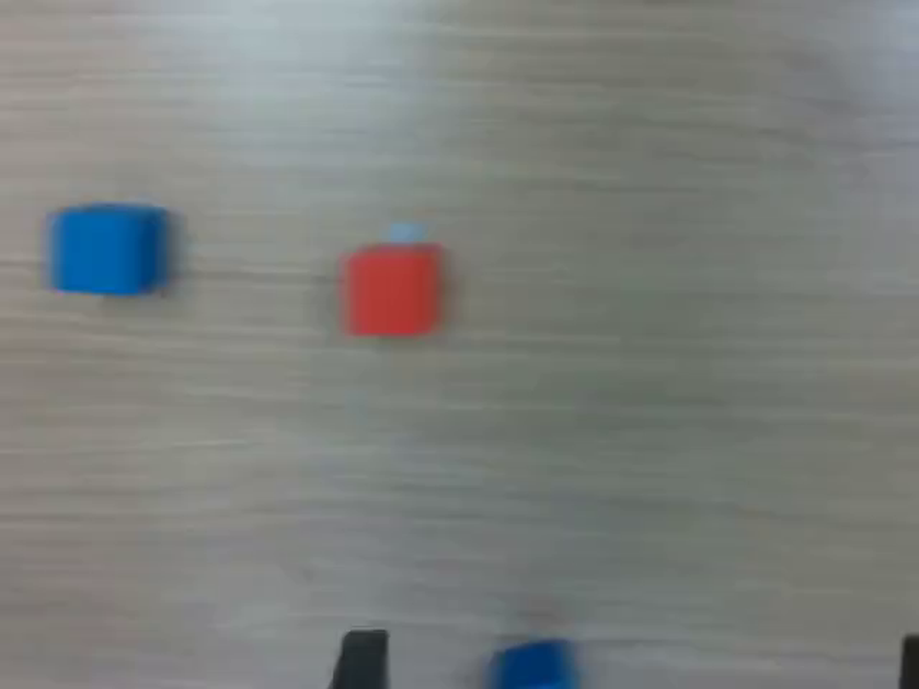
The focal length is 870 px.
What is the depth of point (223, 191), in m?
0.290
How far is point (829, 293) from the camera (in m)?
0.278
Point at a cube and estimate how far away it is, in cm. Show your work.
Pixel: (109, 247)
Edge pixels: (109, 204), (109, 294)
Span in pixels = 294 - 204 = 90 px
Real span ≈ 2.9 cm
Depth = focal length · real span / span in pixels = 870 · 2.9 / 90 = 28.0 cm
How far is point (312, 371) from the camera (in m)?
0.302
